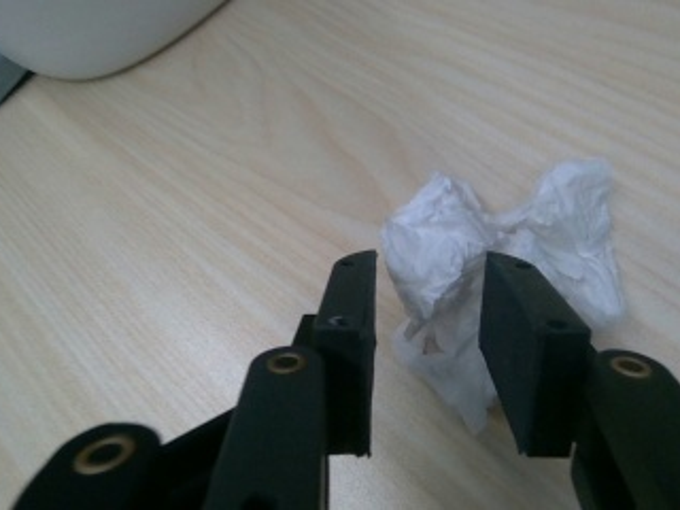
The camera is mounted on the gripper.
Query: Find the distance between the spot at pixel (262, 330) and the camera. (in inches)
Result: 5.7
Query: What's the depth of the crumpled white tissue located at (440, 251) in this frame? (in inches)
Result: 4.0
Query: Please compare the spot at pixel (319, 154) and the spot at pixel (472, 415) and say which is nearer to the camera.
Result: spot at pixel (472, 415)
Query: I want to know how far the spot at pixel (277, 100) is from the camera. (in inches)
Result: 7.0
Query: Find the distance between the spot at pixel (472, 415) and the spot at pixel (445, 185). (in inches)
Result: 2.1
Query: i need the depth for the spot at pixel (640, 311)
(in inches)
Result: 4.7
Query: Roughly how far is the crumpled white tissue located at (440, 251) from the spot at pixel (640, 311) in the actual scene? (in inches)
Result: 2.5
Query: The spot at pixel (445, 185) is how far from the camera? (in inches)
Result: 4.3
